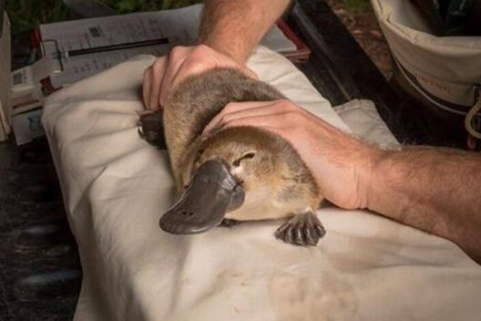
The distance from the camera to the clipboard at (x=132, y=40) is 6.2 feet.
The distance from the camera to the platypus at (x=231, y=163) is 4.3 feet.
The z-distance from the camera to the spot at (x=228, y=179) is 4.3 feet.
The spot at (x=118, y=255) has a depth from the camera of 4.3 feet.
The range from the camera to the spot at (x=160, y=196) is 4.5 feet.
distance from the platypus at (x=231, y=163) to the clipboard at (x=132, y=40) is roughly 2.0 feet
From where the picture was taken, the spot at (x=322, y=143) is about 4.5 feet away.
